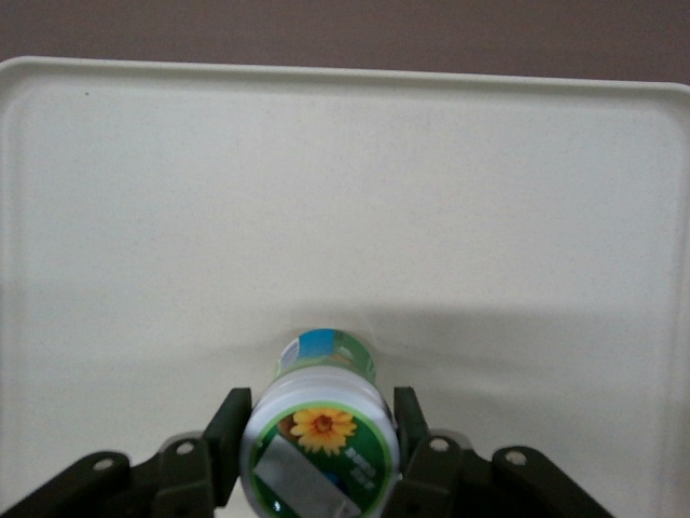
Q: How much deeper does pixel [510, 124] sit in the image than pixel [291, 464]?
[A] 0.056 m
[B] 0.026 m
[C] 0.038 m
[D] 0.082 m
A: D
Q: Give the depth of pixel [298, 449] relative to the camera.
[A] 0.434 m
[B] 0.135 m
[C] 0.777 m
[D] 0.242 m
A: B
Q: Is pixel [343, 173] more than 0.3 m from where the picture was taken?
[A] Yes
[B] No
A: B
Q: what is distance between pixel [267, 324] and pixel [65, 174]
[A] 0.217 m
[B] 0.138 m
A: B
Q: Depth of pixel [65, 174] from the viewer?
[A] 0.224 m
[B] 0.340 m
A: A
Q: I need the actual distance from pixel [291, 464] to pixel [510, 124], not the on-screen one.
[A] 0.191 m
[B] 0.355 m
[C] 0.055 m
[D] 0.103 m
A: A
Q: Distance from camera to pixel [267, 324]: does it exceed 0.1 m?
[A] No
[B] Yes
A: B
